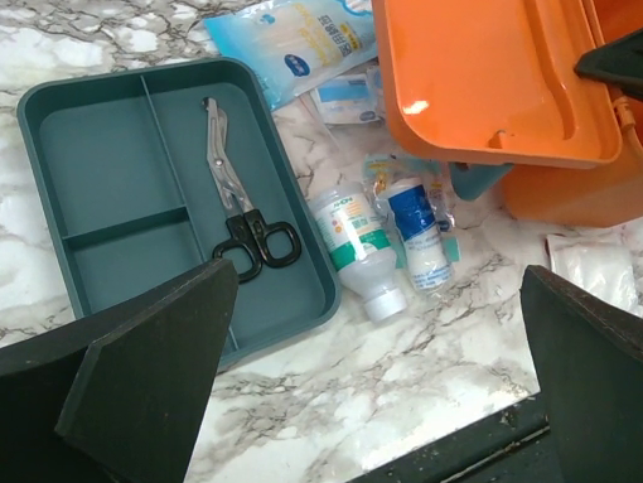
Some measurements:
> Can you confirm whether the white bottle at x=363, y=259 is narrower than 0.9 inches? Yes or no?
no
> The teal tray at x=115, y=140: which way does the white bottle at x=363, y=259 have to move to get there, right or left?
left
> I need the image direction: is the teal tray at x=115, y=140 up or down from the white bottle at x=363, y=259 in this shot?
up
